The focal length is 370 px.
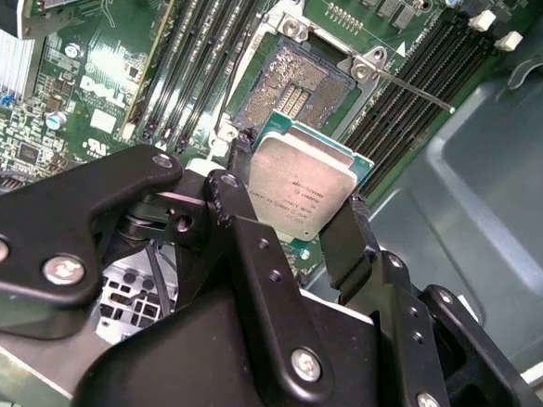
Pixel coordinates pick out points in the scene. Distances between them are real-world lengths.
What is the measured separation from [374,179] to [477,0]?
113mm

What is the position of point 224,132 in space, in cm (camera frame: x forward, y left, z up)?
(22.4, 2.9, 4.4)

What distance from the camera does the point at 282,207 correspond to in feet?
0.49

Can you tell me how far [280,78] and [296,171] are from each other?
9.0 centimetres

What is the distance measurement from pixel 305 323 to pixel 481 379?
0.185 feet

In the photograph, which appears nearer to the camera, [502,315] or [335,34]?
[502,315]

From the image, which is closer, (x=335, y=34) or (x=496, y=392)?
(x=496, y=392)

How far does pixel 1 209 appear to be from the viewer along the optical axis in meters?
0.07

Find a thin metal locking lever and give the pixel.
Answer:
(419, 93)

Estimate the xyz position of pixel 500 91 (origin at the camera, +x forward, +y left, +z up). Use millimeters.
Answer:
(208, -130, 64)

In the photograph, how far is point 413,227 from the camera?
0.22m

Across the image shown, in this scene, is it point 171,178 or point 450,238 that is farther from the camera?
point 450,238

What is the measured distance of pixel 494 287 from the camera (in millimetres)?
159

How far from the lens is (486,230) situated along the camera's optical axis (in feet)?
0.58

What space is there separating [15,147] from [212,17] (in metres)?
0.15

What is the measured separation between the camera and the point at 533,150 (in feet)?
0.57

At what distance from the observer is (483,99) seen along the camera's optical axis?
0.715ft

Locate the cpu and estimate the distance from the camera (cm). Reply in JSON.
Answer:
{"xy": [302, 187], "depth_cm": 14.6}

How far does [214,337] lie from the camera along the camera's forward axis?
6.7 centimetres
